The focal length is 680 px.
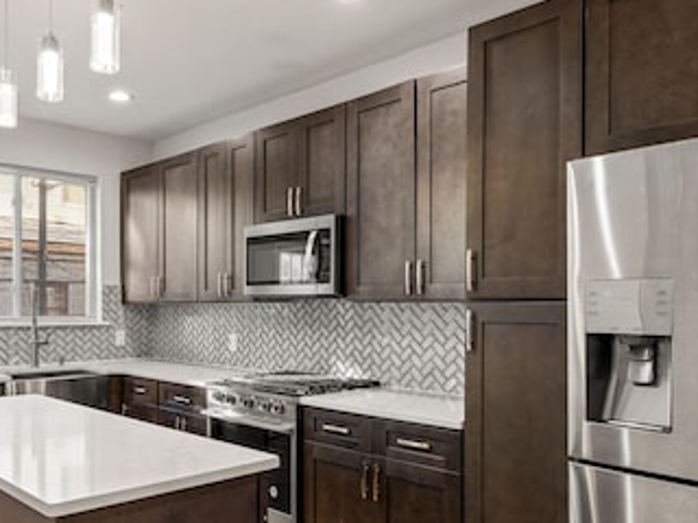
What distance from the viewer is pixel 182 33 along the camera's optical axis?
3.51m

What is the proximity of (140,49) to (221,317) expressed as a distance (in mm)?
2041

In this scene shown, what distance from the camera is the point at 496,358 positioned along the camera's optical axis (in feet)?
8.52

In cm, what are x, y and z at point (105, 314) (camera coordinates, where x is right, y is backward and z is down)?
(-196, -533, 43)

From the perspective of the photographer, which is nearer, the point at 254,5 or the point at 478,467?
the point at 478,467

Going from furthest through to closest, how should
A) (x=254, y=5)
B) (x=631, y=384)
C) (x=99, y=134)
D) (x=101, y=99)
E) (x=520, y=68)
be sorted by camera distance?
(x=99, y=134), (x=101, y=99), (x=254, y=5), (x=520, y=68), (x=631, y=384)

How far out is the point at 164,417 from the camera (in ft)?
14.0

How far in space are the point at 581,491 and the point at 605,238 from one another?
817 millimetres

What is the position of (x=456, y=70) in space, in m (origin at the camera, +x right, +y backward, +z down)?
(0.47, -3.16, -0.85)

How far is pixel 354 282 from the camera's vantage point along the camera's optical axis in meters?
3.55

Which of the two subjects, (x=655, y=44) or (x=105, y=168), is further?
(x=105, y=168)

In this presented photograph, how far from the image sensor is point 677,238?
2085mm

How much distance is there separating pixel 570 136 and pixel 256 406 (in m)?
2.04

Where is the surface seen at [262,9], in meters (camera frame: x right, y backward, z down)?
(-0.41, -3.24, -1.17)

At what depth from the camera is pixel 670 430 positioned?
2061 mm

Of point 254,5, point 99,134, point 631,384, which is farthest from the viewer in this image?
point 99,134

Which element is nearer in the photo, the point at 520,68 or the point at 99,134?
the point at 520,68

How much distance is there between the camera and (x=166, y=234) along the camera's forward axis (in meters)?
4.93

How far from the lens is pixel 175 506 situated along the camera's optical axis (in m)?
1.66

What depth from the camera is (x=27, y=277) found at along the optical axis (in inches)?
195

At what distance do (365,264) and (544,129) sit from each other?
4.09 ft

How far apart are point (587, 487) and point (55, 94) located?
208 cm

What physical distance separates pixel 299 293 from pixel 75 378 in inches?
74.3
